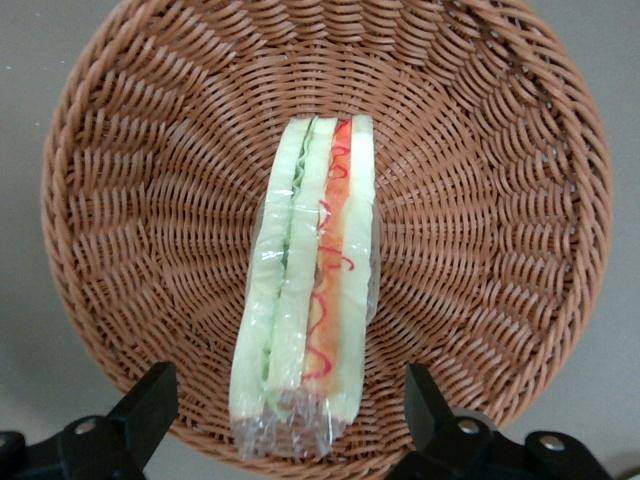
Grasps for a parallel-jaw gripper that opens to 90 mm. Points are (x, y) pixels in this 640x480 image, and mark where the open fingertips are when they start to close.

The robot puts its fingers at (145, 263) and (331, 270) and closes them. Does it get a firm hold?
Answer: No

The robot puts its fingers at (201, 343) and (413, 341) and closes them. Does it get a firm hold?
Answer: Yes

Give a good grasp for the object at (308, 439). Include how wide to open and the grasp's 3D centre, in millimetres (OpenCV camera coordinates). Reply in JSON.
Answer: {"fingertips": [[209, 321], [404, 329]], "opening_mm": 81, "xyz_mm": [-7, 33, 160]}

